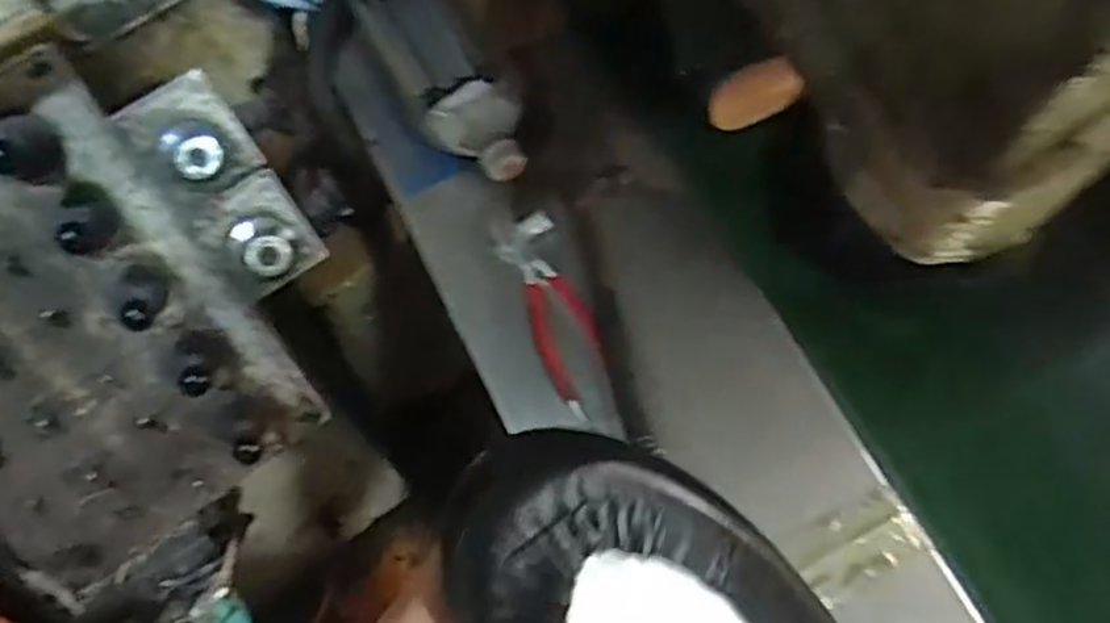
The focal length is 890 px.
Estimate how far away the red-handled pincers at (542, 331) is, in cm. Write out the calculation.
Edge pixels: (506, 221), (589, 421)
Actual span: about 16.3 cm
Apparent span = sqrt((589 - 506)^2 + (421 - 221)^2) = 217 px
Distance from the camera = focal length * actual span / apparent span = 890 * 16.3 / 217 = 66.9 cm
